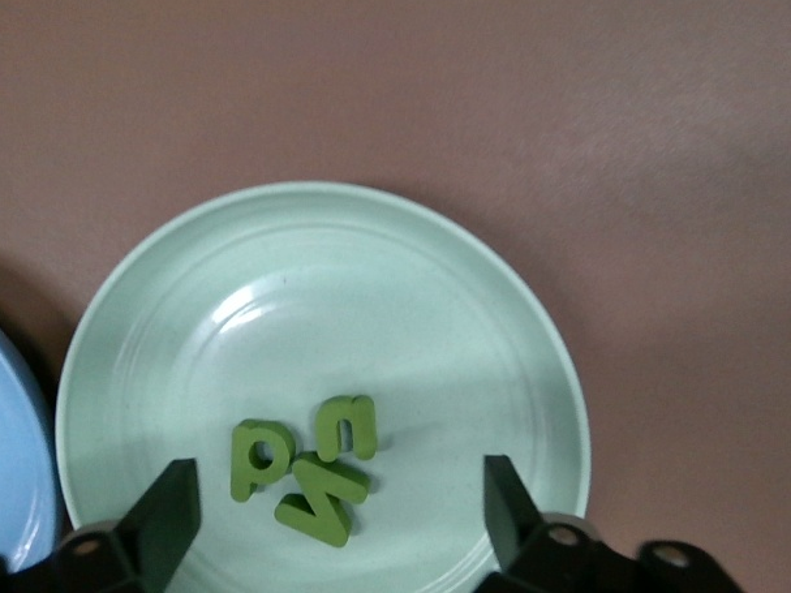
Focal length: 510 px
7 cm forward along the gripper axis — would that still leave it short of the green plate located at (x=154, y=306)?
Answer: no
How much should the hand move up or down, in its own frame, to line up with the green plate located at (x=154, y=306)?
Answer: up 4.6 cm
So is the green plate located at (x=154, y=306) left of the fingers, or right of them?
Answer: left
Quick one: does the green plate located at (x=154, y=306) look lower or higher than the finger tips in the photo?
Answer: higher
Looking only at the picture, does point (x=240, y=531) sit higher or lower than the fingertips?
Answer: lower
